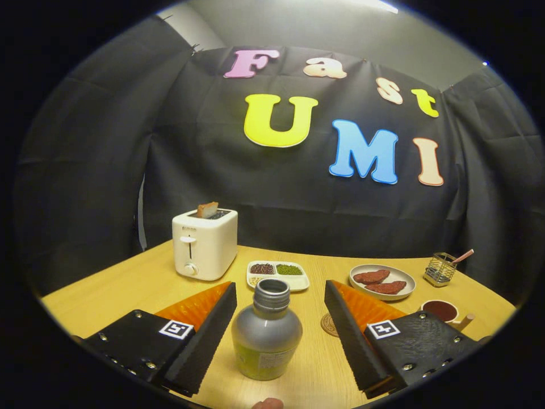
Question: Next: the bottle located at (x=267, y=332) or the round plate located at (x=382, y=281), which is closer to the camera?
1. the round plate
2. the bottle
Answer: 2.

Question: Next: the spot at (x=306, y=297) or the spot at (x=395, y=175), which is closer to the camera?
1. the spot at (x=306, y=297)
2. the spot at (x=395, y=175)
Answer: 1.

Question: Next: the wooden table located at (x=141, y=281) or the spot at (x=418, y=187), which is closer to the camera?
1. the wooden table located at (x=141, y=281)
2. the spot at (x=418, y=187)
Answer: 1.

